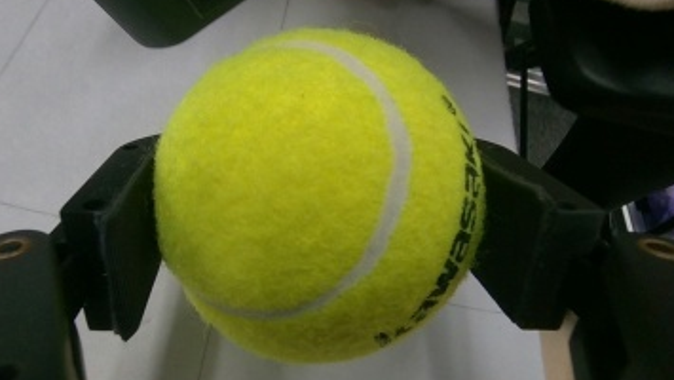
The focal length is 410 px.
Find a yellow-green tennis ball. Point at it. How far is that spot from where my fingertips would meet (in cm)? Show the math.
Where the fingertips would meet: pixel (299, 181), depth ≈ 10.8 cm
Yellow-green tennis ball: pixel (321, 204), depth ≈ 6.8 cm
Ahead = object depth - fingertip depth = 6.8 - 10.8 = -4.0 cm
Right of the fingertips ≈ 0.2 cm
Down from the fingertips ≈ 0.5 cm
Distance = √(ahead² + right² + down²) = √((-4.0)² + 0.2² + 0.5²) = 4.0 cm
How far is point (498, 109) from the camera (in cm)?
18.7
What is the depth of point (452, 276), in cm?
7.6
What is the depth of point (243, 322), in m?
0.077
